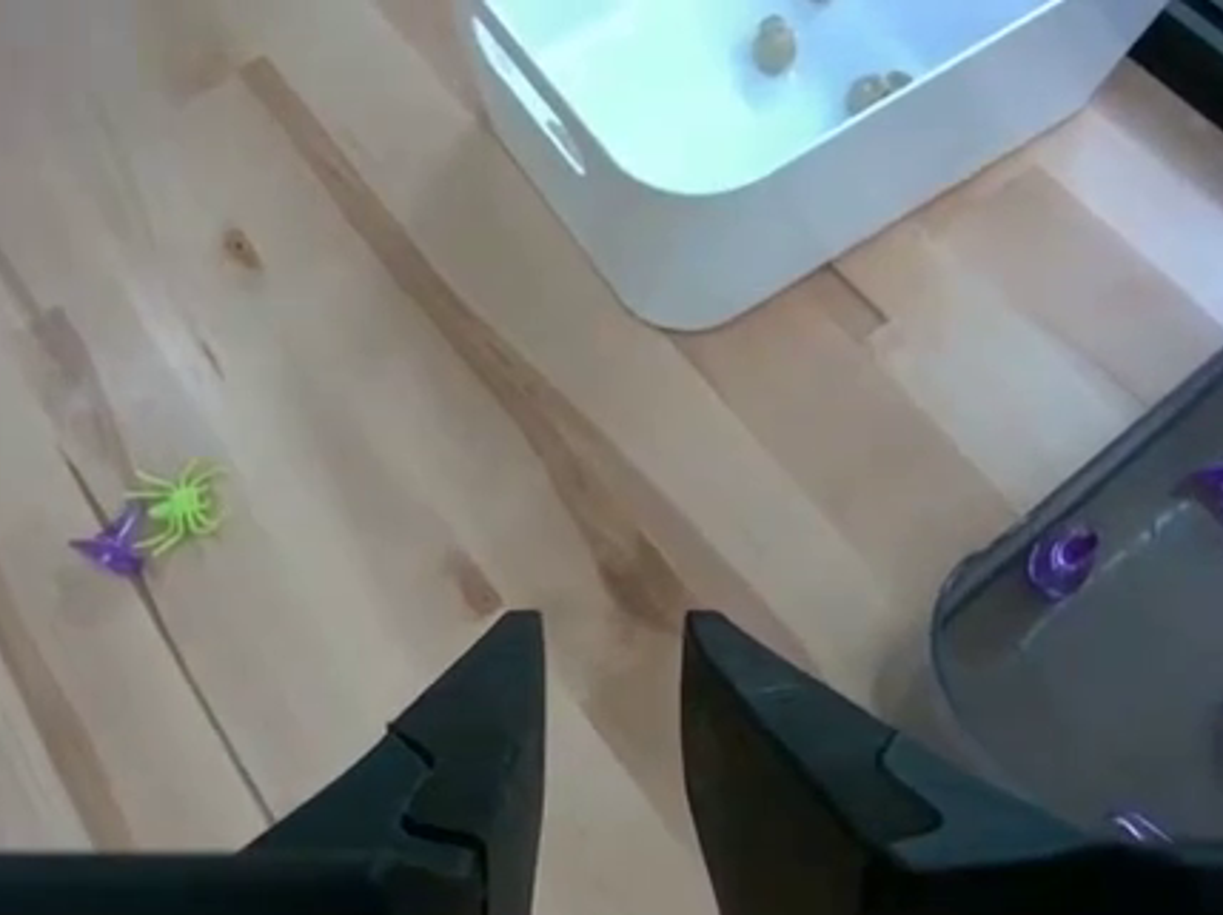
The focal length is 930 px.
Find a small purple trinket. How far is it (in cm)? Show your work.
Pixel: (1064, 554)
Edges: (1034, 587), (1091, 530)
Apparent span = √((1091 − 1034)² + (587 − 530)²) = 81 px
Actual span ≈ 2.3 cm
Depth = focal length × actual span / apparent span = 930 × 2.3 / 81 = 26.4 cm
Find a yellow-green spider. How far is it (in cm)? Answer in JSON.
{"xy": [183, 500], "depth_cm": 28.2}
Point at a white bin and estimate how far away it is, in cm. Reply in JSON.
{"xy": [702, 161], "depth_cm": 29.9}
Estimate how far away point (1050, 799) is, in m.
0.232
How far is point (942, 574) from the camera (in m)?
0.255
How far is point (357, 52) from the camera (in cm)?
33.2
